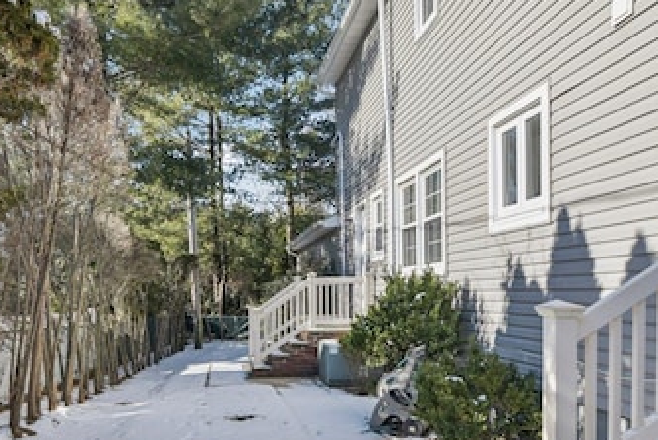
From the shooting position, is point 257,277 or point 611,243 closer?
point 611,243

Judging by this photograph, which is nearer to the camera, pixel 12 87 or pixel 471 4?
pixel 12 87

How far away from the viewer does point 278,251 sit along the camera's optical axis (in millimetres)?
26417

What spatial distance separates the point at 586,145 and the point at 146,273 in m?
9.38

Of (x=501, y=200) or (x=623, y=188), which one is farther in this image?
(x=501, y=200)

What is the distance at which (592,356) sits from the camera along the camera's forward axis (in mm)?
3233

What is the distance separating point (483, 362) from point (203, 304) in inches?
839

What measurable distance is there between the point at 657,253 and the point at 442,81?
14.1ft

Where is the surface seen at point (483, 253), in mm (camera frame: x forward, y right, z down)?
(6941, 1407, 331)

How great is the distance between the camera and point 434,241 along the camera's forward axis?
28.4 ft

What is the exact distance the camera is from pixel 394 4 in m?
10.2

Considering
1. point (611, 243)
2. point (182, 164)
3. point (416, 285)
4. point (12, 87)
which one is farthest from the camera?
point (182, 164)

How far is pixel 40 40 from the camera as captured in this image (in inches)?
158

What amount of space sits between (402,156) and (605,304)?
695 centimetres

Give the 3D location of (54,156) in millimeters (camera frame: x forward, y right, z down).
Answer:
(6288, -2488, -577)

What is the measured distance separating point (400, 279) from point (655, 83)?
3965mm

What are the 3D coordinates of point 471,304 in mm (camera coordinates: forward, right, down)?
(7281, 1378, 851)

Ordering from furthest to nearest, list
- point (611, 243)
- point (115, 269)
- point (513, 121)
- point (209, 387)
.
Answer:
point (115, 269)
point (209, 387)
point (513, 121)
point (611, 243)

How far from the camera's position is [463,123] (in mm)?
7500

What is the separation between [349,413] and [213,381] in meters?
3.86

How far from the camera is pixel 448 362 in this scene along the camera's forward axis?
20.9 feet

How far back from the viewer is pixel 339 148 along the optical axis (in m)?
14.4

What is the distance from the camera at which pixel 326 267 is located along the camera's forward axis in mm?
16265
